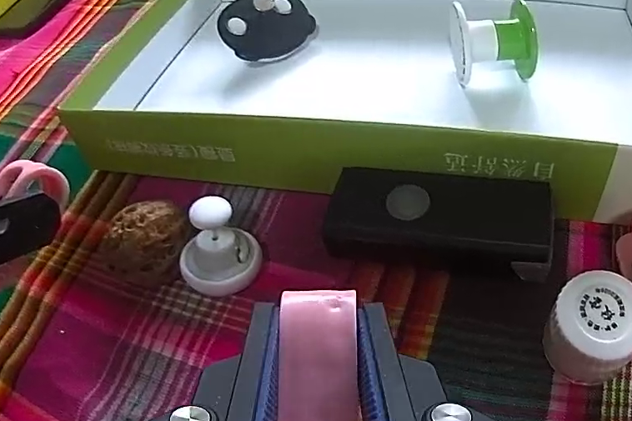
If someone viewed this photo upside down, would the black rectangular block at x=437, y=218 look lower than the green-and-white spool to them? -> no
If this photo were flipped vertically, which side of the walnut would the green-and-white spool appear on, left or right? -> right
Scanning the photo from its right edge to its left, does the centre come after or before the walnut? -> before
If this photo were flipped upside down, would the walnut appear below the green-and-white spool? -> no
